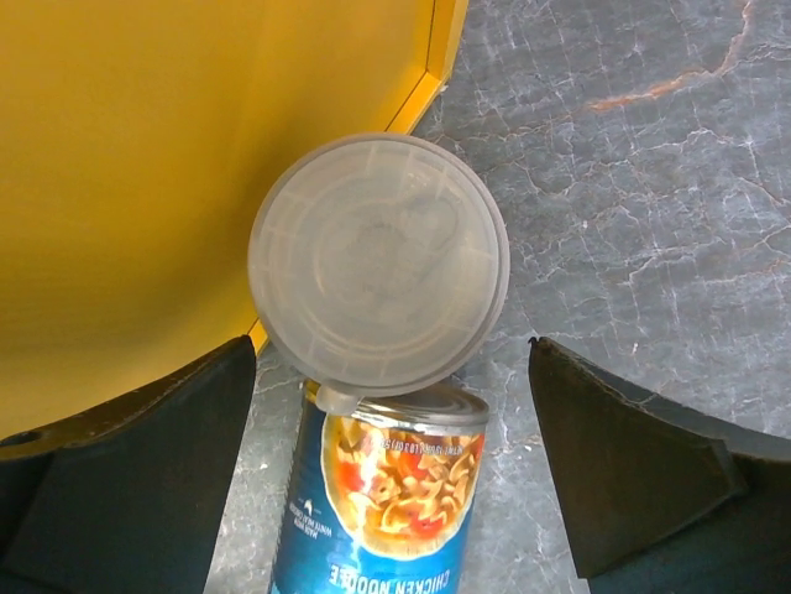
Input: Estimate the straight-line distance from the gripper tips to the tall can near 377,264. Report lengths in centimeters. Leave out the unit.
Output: 3.9
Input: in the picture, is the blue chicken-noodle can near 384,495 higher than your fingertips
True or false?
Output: false
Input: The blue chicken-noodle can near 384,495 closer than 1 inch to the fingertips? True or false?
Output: false
